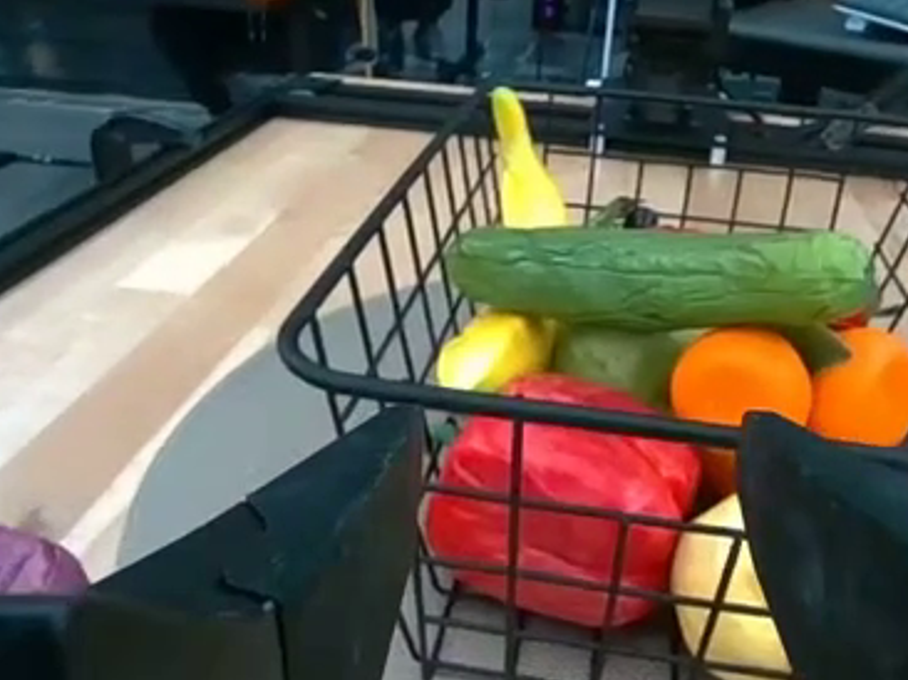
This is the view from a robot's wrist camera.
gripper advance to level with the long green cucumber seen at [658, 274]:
15.7cm.
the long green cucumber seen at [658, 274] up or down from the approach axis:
Down.
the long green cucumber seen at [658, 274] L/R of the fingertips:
Right.
